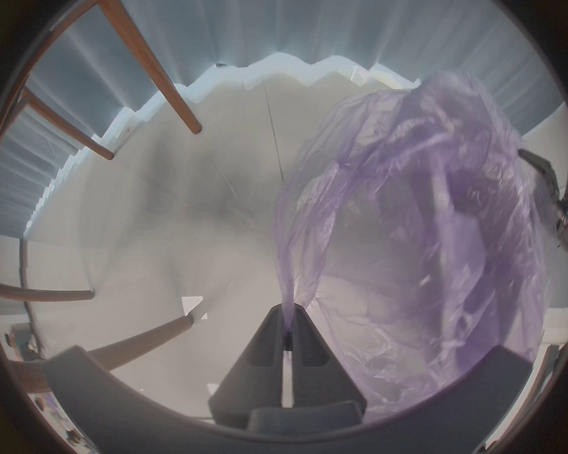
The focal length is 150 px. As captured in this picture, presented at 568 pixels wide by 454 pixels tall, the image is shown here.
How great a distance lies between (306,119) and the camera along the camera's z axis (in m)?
0.315

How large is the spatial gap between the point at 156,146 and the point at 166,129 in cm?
5.8

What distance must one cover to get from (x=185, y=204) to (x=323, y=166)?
11.13 inches

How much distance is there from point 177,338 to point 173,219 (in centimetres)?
24.5

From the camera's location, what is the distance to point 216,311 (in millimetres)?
246

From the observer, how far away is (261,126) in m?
0.307

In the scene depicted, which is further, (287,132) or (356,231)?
(287,132)

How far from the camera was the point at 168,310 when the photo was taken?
23.8 cm

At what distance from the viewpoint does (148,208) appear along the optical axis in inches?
10.68

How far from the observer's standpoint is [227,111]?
0.313 meters

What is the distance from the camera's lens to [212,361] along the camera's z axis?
0.742 feet

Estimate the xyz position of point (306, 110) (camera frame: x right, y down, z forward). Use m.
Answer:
(0.057, -0.288, 0.320)

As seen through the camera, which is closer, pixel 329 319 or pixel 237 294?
pixel 329 319

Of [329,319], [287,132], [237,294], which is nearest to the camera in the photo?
[329,319]

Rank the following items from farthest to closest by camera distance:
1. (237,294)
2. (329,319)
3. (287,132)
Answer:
(287,132), (237,294), (329,319)

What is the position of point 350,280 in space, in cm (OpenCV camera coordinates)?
(10.9, 8.6, 23.0)

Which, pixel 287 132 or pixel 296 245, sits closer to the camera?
pixel 296 245

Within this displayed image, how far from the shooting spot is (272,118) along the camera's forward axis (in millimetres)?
312

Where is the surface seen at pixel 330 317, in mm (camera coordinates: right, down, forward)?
(75, 142, 217)

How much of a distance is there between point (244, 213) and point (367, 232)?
0.729 feet

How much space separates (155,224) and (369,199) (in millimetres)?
433

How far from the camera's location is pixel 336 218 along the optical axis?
251mm

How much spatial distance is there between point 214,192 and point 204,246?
105mm
